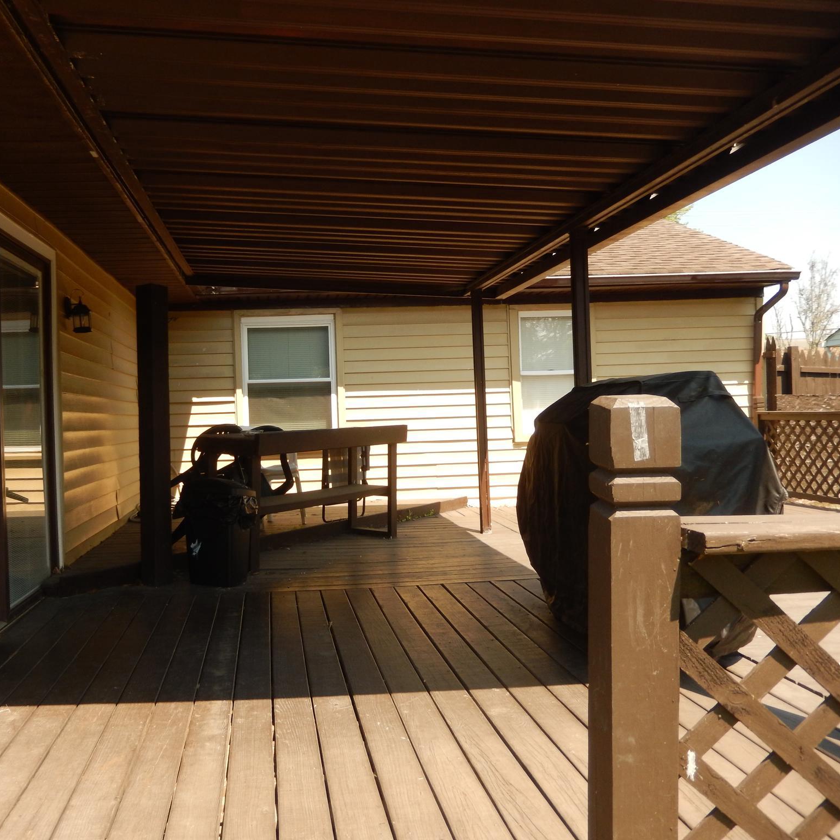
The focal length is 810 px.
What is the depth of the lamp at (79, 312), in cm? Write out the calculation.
Edges: (78, 296), (78, 333)
Actual size ≈ 25.6 cm
Size in pixels = 333 - 296 = 37 px
Distance = focal length × actual size / size in pixels = 810 × 25.6 / 37 = 560.4 cm
